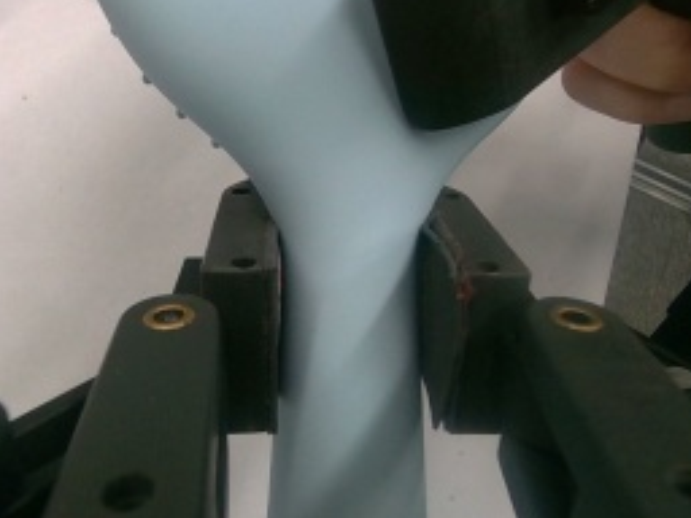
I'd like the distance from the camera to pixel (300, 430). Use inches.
roughly 3.6 inches
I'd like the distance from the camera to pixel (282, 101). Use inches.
roughly 3.1 inches
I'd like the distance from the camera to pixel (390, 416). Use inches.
roughly 3.5 inches
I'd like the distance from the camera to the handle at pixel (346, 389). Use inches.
roughly 3.5 inches
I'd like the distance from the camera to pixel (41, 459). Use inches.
roughly 2.6 inches
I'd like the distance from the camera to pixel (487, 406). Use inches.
roughly 3.3 inches
